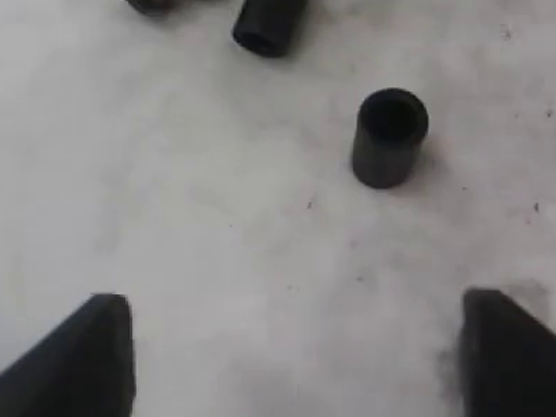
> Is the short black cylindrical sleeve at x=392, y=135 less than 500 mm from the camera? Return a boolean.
true
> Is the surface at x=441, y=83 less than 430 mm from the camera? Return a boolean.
true
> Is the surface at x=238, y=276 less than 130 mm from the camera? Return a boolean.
false
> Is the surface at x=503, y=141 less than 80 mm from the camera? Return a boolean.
false
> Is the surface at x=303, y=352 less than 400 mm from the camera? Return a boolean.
true
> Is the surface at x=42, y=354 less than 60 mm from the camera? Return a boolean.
false
